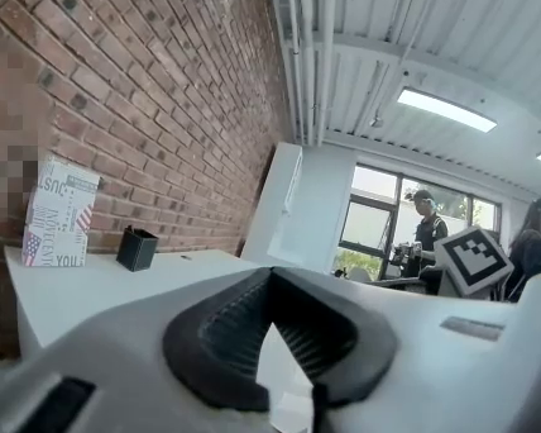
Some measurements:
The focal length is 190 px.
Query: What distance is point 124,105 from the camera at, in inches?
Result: That's 16.9 inches.
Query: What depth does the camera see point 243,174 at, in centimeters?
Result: About 150.3 centimeters.
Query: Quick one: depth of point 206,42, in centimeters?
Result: The camera is 59.1 centimeters from point 206,42.
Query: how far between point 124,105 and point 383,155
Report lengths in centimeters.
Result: About 357.9 centimeters apart.
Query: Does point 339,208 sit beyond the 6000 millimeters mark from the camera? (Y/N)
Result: N
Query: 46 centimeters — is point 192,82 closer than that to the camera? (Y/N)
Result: N
